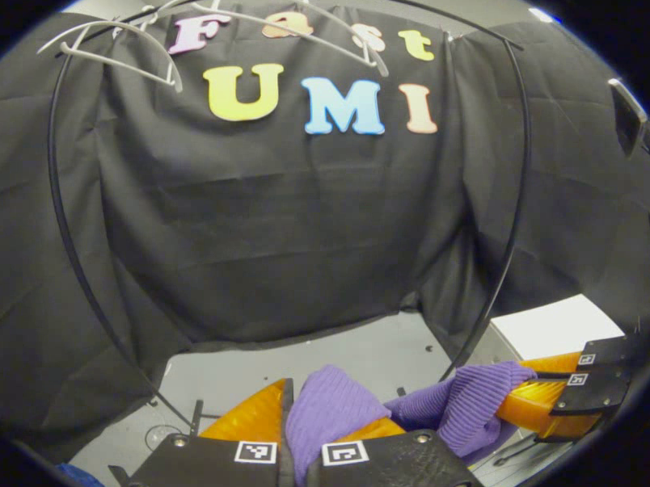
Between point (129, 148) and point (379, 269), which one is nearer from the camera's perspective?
point (129, 148)

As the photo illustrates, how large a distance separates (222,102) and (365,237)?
2.592 ft

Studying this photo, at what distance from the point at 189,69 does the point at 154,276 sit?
964 millimetres

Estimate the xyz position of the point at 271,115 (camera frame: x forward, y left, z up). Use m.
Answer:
(0.799, 0.176, 0.516)

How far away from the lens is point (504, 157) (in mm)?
956

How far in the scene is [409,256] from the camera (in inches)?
42.88

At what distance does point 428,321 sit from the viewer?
1.282m

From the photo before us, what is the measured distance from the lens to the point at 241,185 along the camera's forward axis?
85.7 centimetres

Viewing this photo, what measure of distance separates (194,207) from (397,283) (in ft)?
3.075

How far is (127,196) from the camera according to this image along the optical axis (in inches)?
29.01

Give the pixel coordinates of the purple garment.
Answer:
(335,405)

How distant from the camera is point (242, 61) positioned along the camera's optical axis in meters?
0.713

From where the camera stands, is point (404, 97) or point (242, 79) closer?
point (242, 79)

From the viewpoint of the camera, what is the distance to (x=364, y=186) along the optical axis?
36.92 inches

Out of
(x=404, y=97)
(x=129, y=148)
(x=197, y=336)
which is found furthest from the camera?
(x=197, y=336)

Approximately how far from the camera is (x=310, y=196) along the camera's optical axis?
3.015 feet

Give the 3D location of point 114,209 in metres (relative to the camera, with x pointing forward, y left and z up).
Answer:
(0.739, 0.796, 0.156)

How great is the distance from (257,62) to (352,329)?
1.443 metres
